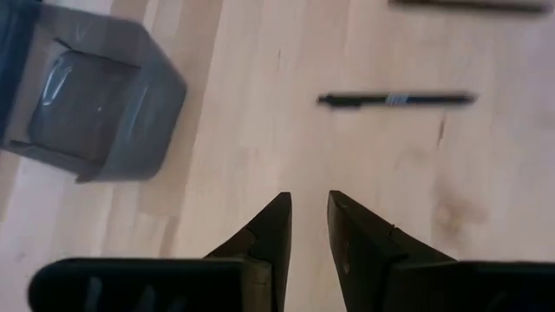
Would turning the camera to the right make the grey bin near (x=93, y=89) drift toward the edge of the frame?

yes

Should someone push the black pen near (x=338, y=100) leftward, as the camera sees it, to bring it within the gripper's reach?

yes

